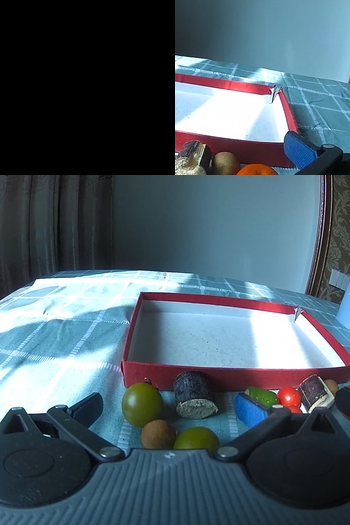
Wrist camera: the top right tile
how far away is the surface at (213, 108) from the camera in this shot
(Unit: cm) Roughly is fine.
34cm
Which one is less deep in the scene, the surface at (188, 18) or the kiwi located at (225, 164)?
The kiwi located at (225, 164)
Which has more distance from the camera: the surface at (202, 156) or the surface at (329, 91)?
The surface at (329, 91)
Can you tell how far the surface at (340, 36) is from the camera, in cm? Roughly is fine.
104cm
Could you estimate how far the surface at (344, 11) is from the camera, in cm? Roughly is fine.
100cm
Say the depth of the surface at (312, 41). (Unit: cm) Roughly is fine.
109cm
